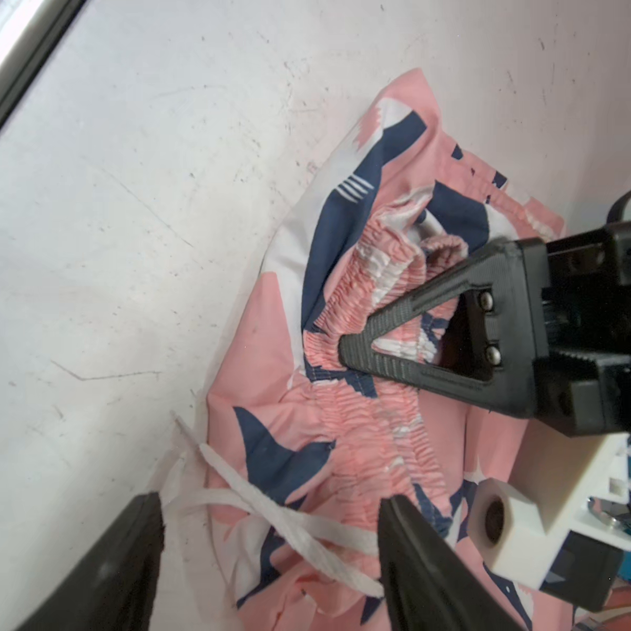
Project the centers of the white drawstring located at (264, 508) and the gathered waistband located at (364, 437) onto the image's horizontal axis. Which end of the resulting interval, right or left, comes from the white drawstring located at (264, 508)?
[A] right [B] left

B

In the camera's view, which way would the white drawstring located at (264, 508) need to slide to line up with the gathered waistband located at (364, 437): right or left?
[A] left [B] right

B

